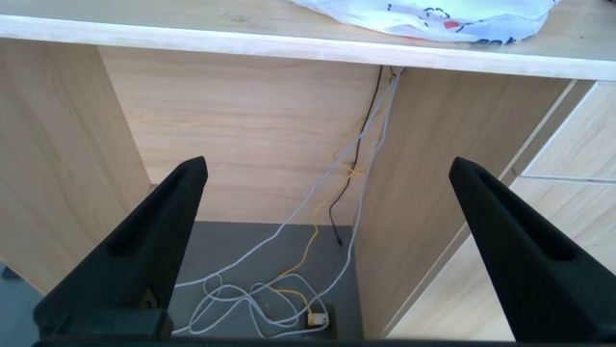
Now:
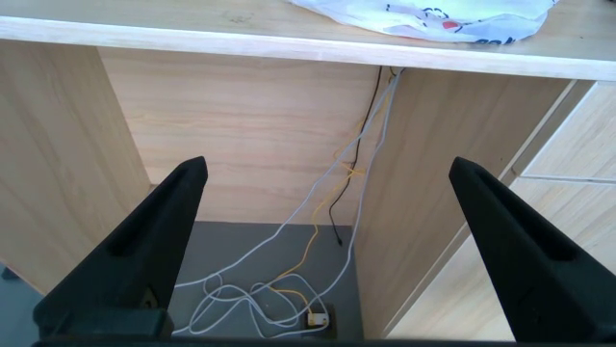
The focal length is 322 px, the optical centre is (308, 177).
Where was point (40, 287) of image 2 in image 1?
[41, 287]
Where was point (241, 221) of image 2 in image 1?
[241, 221]
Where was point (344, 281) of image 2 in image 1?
[343, 281]
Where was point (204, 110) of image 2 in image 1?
[204, 110]
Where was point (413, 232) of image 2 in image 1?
[413, 232]
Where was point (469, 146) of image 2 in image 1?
[469, 145]
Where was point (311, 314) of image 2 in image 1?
[311, 314]
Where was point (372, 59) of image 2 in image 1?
[373, 58]
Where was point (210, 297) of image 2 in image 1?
[210, 297]
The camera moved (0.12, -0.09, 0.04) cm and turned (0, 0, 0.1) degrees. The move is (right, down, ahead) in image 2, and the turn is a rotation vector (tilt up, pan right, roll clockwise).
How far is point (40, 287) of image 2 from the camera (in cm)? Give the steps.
Match in image 1: (41, 287)
Lens distortion: small
Corrected for the turn = (41, 287) rotated by (0, 0, -0.1) degrees = (41, 287)
Parallax in x = 41 - 40 = 1 px, too small to triangulate
Estimated depth ≈ 53.6 cm
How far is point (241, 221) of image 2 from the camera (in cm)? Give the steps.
Match in image 1: (241, 221)
Lens distortion: small
Corrected for the turn = (241, 221) rotated by (0, 0, -0.1) degrees = (241, 221)
Parallax in x = 241 - 241 = 0 px, too small to triangulate
Estimated depth ≈ 115.4 cm
